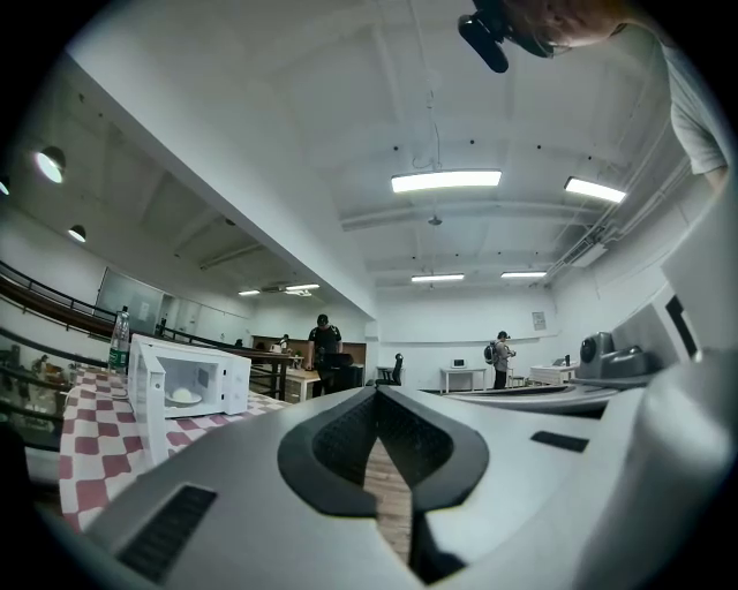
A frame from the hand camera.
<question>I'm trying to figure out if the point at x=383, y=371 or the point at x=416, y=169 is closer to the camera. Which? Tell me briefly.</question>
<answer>Looks like the point at x=416, y=169.</answer>
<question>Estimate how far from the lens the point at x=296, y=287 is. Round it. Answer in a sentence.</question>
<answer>Its depth is about 4.8 m.</answer>
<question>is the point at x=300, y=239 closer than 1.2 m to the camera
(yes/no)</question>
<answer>no</answer>
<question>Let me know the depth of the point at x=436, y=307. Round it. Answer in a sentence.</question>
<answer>I'd estimate 4.9 m.</answer>
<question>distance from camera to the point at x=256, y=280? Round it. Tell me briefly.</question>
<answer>Maybe 5.2 m.</answer>
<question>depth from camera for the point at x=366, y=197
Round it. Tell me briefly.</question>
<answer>Depth: 2.8 m.</answer>
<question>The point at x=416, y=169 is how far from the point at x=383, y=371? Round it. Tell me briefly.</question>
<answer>About 4.5 m, straight-line.</answer>
